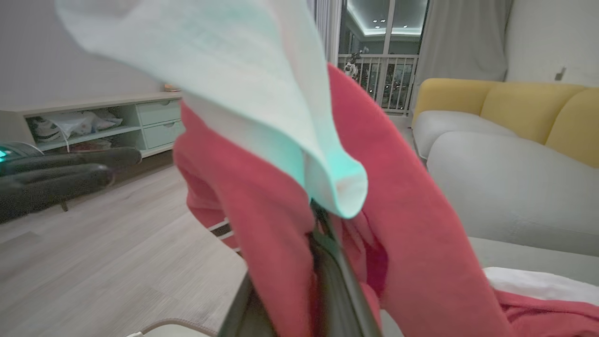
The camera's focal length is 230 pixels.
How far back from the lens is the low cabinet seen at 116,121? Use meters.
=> Roughly 1.412m.
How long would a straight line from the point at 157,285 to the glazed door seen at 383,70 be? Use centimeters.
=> Estimated: 372.0cm.
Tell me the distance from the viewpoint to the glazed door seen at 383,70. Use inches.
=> I'd say 137.2in.
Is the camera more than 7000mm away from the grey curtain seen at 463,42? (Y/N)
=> N.
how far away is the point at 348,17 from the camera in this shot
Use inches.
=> Roughly 139.5in from the viewpoint.
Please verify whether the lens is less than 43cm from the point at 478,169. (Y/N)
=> N.
